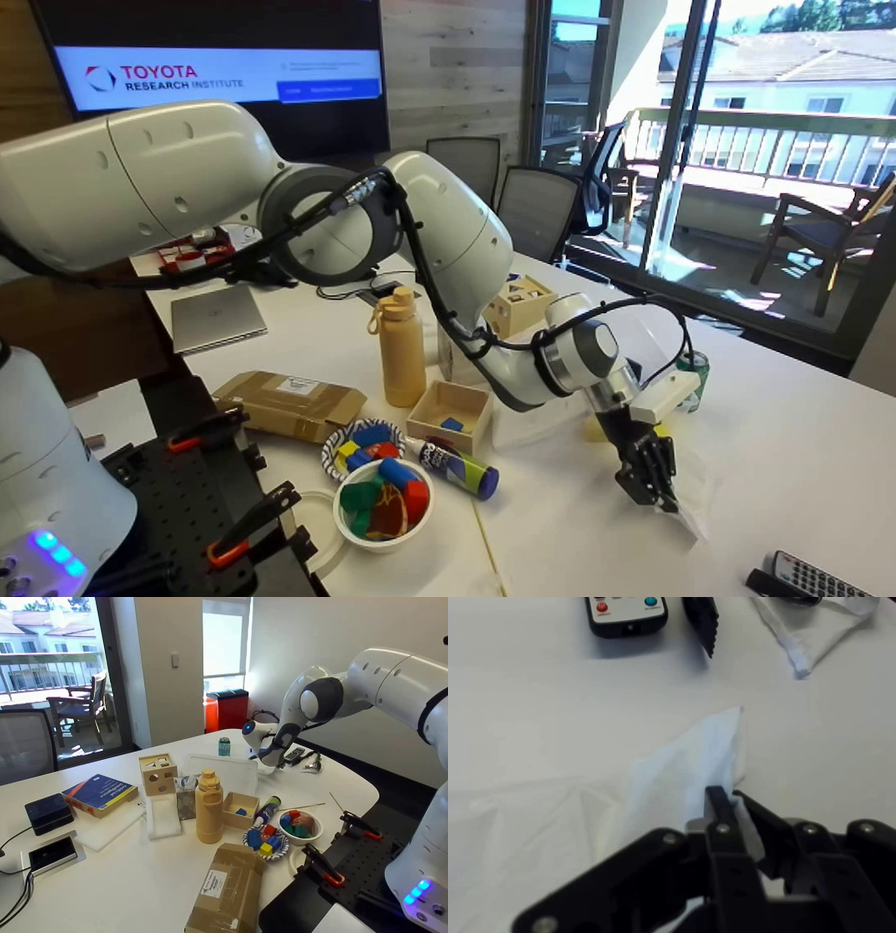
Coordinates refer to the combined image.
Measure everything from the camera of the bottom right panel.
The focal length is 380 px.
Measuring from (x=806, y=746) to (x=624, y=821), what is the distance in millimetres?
123

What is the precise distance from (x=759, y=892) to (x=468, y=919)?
0.535 feet

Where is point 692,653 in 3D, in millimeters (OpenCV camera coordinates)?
(14, -78, 265)

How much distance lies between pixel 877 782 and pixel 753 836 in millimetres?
139

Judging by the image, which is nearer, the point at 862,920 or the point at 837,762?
the point at 862,920

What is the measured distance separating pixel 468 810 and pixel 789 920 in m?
0.186

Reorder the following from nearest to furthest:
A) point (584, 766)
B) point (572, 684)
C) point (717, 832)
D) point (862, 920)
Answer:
point (862, 920) < point (717, 832) < point (584, 766) < point (572, 684)

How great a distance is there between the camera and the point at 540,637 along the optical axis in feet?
0.859

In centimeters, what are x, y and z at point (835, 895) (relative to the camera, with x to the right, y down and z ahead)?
(3.8, 3.0, 8.9)

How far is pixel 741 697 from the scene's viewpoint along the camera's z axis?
25.3 cm

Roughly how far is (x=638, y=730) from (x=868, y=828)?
14.7 cm

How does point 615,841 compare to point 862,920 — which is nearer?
point 862,920

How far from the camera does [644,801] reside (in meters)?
0.207

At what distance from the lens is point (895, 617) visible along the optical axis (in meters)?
0.292

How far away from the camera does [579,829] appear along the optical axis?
20.9cm

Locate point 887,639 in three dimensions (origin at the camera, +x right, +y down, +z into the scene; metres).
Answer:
(0.156, -0.092, 0.282)

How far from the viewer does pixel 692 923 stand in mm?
88

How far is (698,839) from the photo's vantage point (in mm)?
130

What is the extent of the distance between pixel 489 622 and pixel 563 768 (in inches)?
5.01

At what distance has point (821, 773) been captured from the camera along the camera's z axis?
23.4cm

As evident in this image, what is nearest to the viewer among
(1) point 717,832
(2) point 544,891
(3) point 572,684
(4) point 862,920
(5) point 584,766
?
(4) point 862,920

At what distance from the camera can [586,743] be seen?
231 mm

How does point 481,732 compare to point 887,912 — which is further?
point 481,732
